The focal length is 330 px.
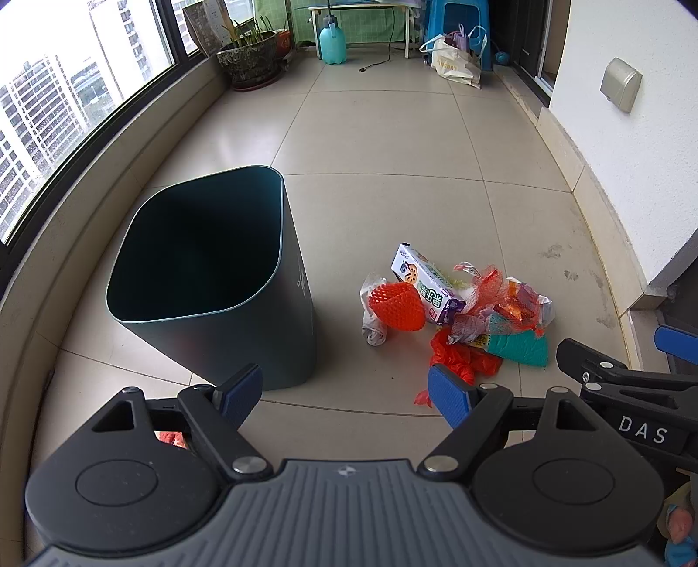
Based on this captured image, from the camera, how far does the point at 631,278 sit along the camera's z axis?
1.784 ft

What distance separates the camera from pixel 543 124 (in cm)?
95.5

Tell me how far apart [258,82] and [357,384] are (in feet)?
4.81

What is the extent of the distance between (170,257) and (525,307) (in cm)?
60.0

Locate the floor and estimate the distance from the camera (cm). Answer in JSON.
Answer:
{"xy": [393, 144], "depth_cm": 93.5}

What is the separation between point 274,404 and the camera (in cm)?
53.8

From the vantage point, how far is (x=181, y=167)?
987 millimetres

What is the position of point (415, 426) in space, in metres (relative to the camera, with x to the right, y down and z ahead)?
(0.108, 0.223, 0.503)

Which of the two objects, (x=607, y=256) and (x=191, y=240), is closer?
(x=191, y=240)

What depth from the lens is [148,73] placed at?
3.021ft

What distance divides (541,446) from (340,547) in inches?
1.98

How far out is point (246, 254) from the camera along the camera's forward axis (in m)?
0.53

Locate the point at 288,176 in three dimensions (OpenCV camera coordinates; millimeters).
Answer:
(-175, -323, 877)

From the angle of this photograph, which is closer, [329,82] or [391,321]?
[391,321]

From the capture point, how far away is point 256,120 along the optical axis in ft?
3.63

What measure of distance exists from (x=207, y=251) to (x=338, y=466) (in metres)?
0.51

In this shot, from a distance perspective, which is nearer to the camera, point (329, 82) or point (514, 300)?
point (514, 300)

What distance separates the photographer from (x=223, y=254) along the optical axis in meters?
0.52
